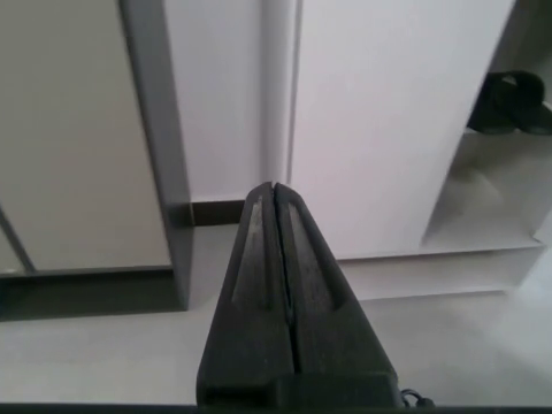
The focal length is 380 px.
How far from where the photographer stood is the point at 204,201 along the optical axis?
34.27 inches

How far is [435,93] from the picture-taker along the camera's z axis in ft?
1.614

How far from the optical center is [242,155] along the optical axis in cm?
81.6

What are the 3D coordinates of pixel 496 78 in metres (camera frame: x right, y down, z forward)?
(0.380, -0.223, 0.685)

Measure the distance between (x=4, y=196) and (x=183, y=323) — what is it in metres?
0.374

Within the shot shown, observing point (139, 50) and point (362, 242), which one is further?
point (362, 242)

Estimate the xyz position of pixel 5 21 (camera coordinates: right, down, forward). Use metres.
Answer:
(-0.285, -0.196, 0.370)

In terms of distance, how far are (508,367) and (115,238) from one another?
0.693 meters

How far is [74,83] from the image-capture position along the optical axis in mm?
418

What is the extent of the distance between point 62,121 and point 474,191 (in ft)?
2.490

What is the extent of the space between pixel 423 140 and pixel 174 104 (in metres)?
0.420

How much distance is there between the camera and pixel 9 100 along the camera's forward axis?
1.371 ft

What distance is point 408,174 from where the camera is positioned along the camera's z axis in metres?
0.565

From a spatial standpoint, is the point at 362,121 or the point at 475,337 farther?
the point at 475,337

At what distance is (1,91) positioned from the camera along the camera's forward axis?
41.0cm

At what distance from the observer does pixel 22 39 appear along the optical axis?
1.253ft

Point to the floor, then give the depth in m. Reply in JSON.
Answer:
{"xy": [106, 357], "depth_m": 0.633}

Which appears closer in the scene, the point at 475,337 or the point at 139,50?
the point at 139,50
